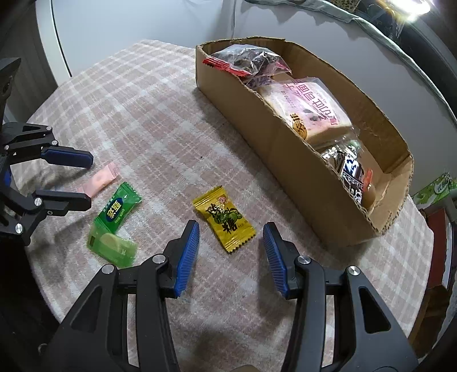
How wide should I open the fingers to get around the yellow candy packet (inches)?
approximately 1 inch
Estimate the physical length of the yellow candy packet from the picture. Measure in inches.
approximately 2 inches
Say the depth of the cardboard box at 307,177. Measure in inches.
approximately 5 inches
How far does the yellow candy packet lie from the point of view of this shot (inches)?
approximately 5 inches
